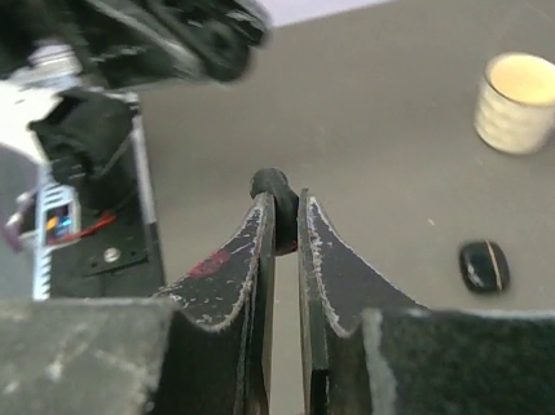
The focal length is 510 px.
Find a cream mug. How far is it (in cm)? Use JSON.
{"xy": [533, 100], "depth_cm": 59.4}
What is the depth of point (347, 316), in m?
0.069
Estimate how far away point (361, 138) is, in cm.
63.3
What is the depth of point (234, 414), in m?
0.055
